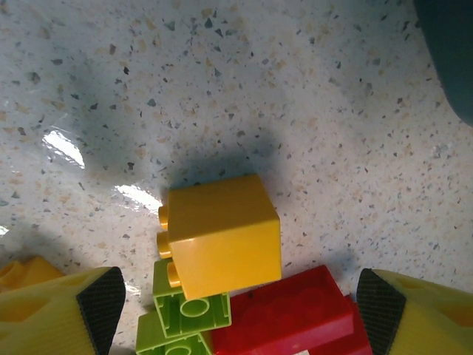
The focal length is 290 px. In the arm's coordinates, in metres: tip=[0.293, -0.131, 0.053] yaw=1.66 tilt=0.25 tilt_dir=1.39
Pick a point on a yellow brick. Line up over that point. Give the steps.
Yellow brick: pixel (222, 233)
Going straight down, the gripper lands at: (233, 258)
Error right in the image: about -0.004 m
Error up in the image: about 0.012 m
Image right, in the arm's axes = (cos(yaw), sin(yaw)) = (cos(1.66), sin(1.66)) = (-0.089, 0.996)
Image up, in the arm's axes = (-sin(yaw), cos(yaw)) = (-0.996, -0.089)
Move = error right * image right + error up * image up = -0.004 * (-0.089, 0.996) + 0.012 * (-0.996, -0.089) = (-0.012, -0.005) m
Goal = tip + move = (0.293, -0.131) + (-0.012, -0.005) = (0.281, -0.136) m
Length of the move = sqrt((-0.012)^2 + (-0.005)^2) = 0.013 m
Lined up before the move (within 0.02 m)? 0.013 < 0.02, so yes
